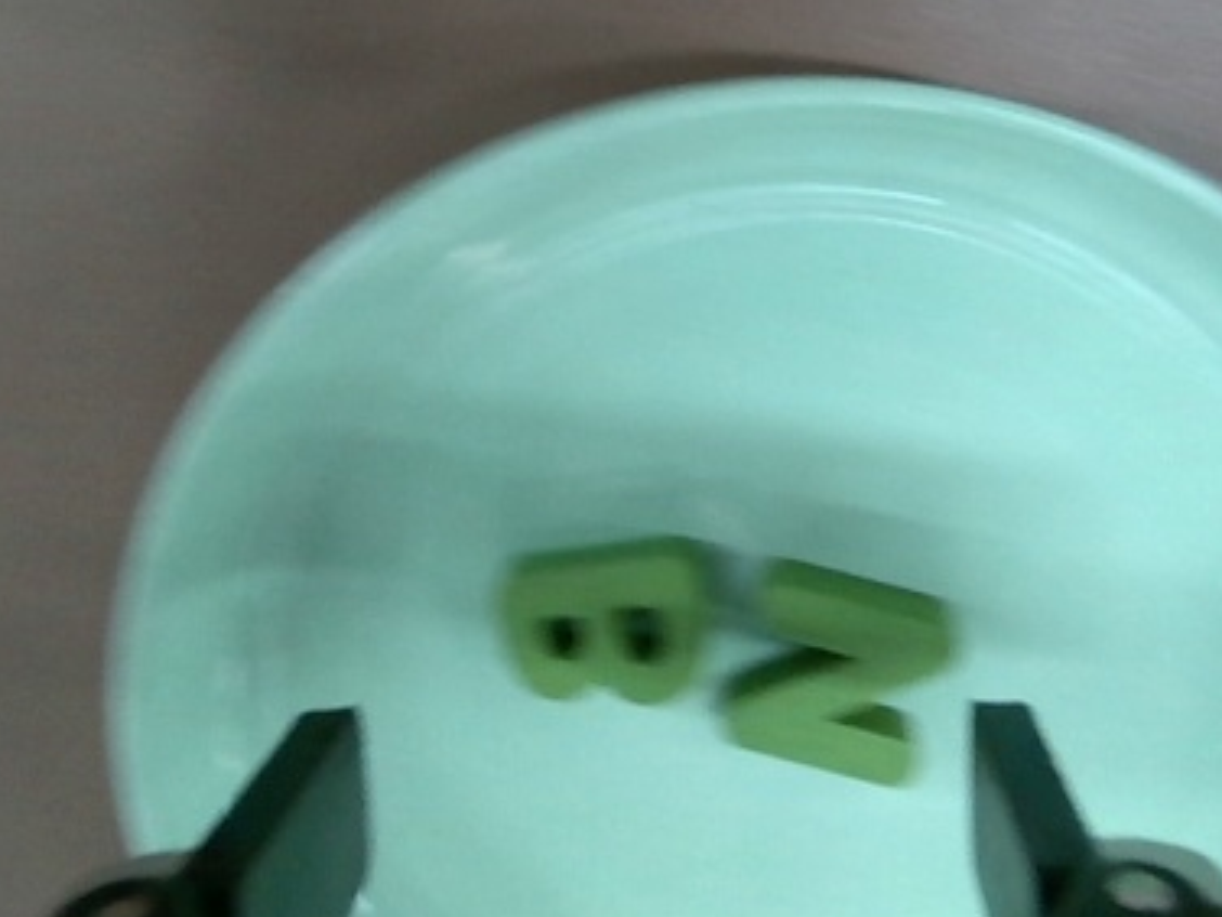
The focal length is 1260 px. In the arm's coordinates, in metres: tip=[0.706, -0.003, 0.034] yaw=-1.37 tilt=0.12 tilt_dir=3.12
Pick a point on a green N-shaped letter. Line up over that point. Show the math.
Green N-shaped letter: at (801, 707)
Where the gripper would land: (679, 649)
Offset right in the picture ≈ 0.018 m
Offset up in the picture ≈ -0.011 m
Picture right, in the arm's axes = (cos(yaw), sin(yaw)) = (cos(-1.37), sin(-1.37)) = (0.199, -0.980)
Picture up, in the arm's axes = (-sin(yaw), cos(yaw)) = (0.980, 0.199)
Move = offset right × picture right + offset up × picture up = 0.018 × (0.199, -0.980) + (-0.011) × (0.980, 0.199) = (-0.007, -0.020) m
New position = tip + move = (0.706, -0.003) + (-0.007, -0.020) = (0.699, -0.023) m
Distance to move = √((-0.007)² + (-0.020)²) = 0.021 m
Lined up already (within 0.02 m)? 0.021 ≥ 0.02, so no
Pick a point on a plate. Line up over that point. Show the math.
Plate: at (940, 346)
Where the gripper would land: (679, 649)
Offset right in the picture ≈ 0.039 m
Offset up in the picture ≈ 0.044 m
Picture right, in the arm's axes = (cos(yaw), sin(yaw)) = (cos(-1.37), sin(-1.37)) = (0.199, -0.980)
Picture up, in the arm's axes = (-sin(yaw), cos(yaw)) = (0.980, 0.199)
Move = offset right × picture right + offset up × picture up = 0.039 × (0.199, -0.980) + 0.044 × (0.980, 0.199) = (0.051, -0.029) m
New position = tip + move = (0.706, -0.003) + (0.051, -0.029) = (0.757, -0.032) m
Distance to move = √(0.051² + (-0.029)²) = 0.059 m
Lined up already (within 0.02 m)? 0.059 ≥ 0.02, so no
